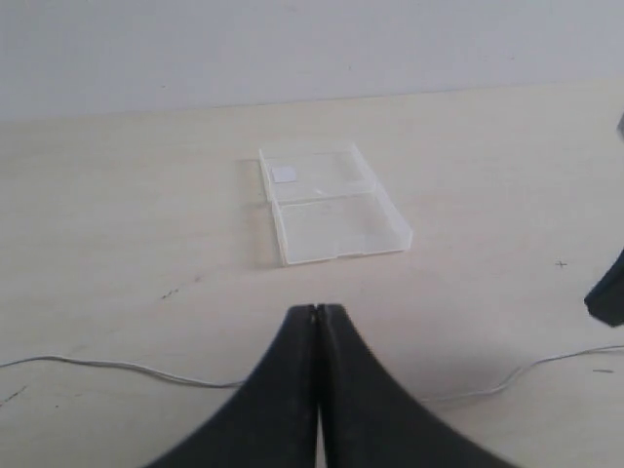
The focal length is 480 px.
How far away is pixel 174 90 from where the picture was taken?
25.06 inches

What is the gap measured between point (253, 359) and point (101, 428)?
0.315 ft

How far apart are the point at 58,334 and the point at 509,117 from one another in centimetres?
56.9

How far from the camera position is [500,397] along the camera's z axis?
0.299m

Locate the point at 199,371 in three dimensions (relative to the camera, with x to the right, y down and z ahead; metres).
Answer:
(-0.072, 0.103, 0.312)

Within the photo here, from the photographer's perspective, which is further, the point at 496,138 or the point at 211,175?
the point at 496,138

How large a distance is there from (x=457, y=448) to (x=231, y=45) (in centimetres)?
61.7

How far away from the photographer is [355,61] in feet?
2.166

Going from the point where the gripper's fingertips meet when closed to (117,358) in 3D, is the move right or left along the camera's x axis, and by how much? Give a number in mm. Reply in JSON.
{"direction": "left", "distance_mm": 130}

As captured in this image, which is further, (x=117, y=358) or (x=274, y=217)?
(x=274, y=217)

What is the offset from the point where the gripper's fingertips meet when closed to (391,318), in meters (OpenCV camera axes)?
(0.057, 0.045, 0.230)

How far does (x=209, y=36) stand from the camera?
60.4 centimetres

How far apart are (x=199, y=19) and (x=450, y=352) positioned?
0.480m

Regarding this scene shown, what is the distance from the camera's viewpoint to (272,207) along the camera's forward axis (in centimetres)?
46.5

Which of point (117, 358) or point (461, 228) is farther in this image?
point (461, 228)

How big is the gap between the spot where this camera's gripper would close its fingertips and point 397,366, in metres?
0.216

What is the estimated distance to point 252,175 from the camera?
514mm

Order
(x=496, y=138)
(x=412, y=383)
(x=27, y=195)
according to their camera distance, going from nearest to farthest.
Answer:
(x=412, y=383) → (x=27, y=195) → (x=496, y=138)

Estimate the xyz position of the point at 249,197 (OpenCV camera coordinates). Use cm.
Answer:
(-6.1, -1.5, 47.9)

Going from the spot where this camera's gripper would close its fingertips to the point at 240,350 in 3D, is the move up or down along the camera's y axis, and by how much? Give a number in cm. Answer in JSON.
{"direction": "down", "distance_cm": 6.2}

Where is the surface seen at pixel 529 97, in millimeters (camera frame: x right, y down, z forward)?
(315, -165, 695)

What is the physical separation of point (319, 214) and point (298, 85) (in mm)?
278

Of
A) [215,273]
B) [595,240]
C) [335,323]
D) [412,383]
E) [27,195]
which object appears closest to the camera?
[335,323]

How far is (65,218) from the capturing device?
447mm

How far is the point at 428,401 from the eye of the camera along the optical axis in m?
0.296

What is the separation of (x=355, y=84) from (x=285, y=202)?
11.23 inches

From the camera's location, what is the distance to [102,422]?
11.17 inches
